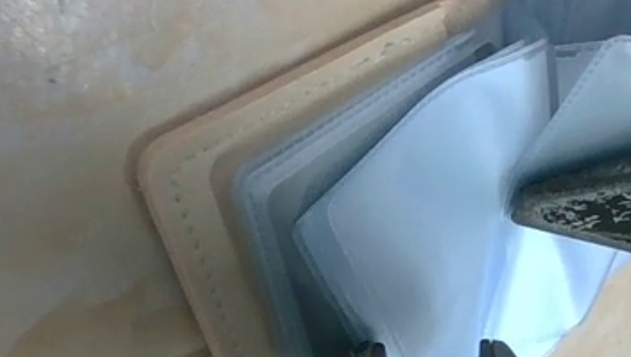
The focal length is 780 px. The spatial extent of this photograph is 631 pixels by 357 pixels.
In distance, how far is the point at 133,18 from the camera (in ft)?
0.341

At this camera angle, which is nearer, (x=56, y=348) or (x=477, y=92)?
(x=56, y=348)

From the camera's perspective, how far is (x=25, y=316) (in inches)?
4.30

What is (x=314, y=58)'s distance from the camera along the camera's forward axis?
0.125 meters

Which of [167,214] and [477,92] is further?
[477,92]

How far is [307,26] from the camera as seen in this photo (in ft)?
0.397

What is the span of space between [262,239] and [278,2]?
0.121ft

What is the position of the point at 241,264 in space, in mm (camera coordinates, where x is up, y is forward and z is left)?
(-14, 128, 12)

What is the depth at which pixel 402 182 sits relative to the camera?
0.455 feet

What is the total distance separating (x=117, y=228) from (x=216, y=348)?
30 mm

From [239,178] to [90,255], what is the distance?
2.4 cm

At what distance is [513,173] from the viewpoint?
0.507 ft

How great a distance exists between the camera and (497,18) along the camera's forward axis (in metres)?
0.145

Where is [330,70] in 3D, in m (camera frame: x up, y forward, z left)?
(0.017, 0.124, -0.003)

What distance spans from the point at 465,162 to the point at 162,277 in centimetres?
6.0

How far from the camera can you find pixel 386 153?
13.5 centimetres

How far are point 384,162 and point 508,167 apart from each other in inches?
1.25

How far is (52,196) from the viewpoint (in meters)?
0.106

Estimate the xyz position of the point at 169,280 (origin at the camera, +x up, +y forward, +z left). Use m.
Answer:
(-0.016, 0.122, 0.022)

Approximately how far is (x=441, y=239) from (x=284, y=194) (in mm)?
38
